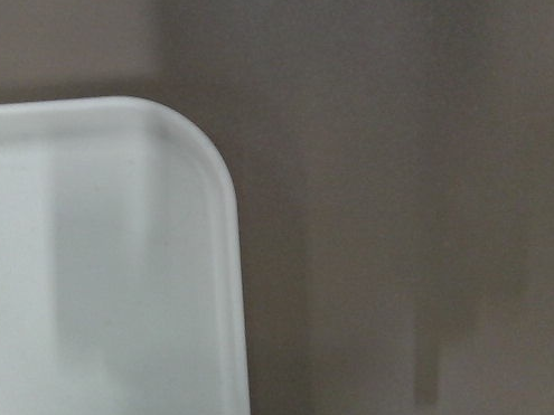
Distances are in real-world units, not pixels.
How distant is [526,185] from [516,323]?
0.148ft

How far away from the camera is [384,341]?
0.566 feet

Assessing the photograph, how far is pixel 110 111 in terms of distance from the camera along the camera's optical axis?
0.162m

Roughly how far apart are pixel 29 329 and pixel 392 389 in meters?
0.121

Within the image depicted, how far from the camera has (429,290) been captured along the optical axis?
0.561ft

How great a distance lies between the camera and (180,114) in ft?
0.537

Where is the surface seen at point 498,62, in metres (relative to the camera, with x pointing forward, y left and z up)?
(0.164, -0.069, 0.046)

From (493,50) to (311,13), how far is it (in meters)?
0.058

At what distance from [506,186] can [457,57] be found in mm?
44

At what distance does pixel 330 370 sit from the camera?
173mm

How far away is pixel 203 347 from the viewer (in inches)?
6.75

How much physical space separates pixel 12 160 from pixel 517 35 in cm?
16.6

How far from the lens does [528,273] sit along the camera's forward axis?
171 millimetres

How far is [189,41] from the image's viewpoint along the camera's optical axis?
161 mm

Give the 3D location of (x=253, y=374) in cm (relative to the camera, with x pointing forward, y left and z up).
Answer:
(17.3, 0.8, -5.5)

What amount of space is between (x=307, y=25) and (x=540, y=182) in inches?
3.51

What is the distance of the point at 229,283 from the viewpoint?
6.61 inches

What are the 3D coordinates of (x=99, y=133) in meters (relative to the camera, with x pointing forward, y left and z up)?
(0.163, 0.057, 0.024)
